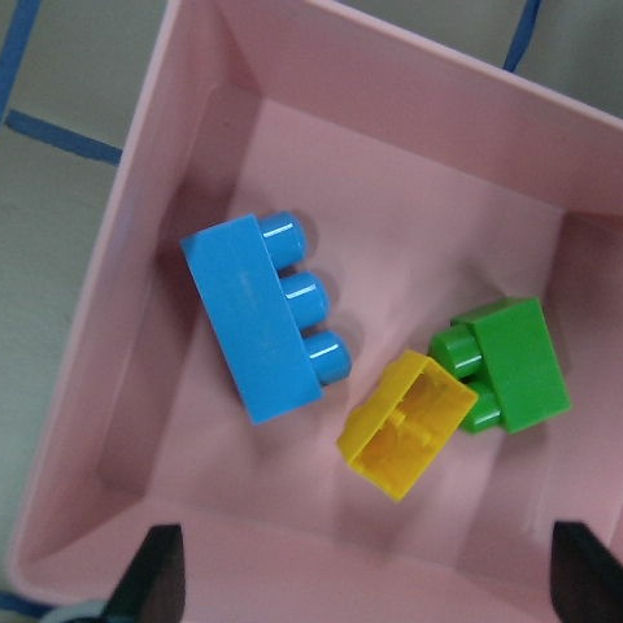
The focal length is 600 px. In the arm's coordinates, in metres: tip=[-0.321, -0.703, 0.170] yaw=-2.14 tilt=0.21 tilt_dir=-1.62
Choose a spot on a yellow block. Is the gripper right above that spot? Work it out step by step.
Yellow block: at (393, 435)
Where the gripper would land: (293, 416)
Offset right in the picture ≈ 0.043 m
Offset up in the picture ≈ -0.003 m
Picture right, in the arm's axes = (cos(yaw), sin(yaw)) = (cos(-2.14), sin(-2.14)) = (-0.539, -0.842)
Picture up, in the arm's axes = (-sin(yaw), cos(yaw)) = (0.842, -0.539)
Move = offset right × picture right + offset up × picture up = 0.043 × (-0.539, -0.842) + (-0.003) × (0.842, -0.539) = (-0.026, -0.035) m
Target = tip + move = (-0.321, -0.703) + (-0.026, -0.035) = (-0.347, -0.738) m
Length of the move = √((-0.026)² + (-0.035)²) = 0.044 m
Lined up (within 0.02 m)? 0.044 ≥ 0.02, so no
